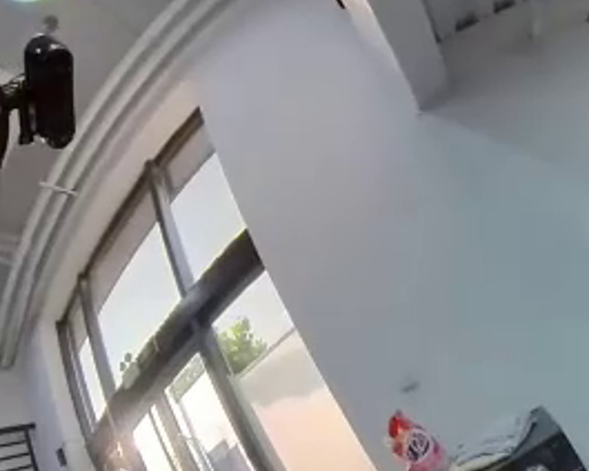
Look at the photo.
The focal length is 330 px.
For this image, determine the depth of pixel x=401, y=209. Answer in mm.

1642mm

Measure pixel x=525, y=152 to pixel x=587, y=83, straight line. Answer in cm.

54.6cm

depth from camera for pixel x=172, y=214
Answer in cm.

339.4cm

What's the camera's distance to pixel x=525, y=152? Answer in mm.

1381mm

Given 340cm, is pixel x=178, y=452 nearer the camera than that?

Yes

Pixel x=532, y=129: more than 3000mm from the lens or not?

No

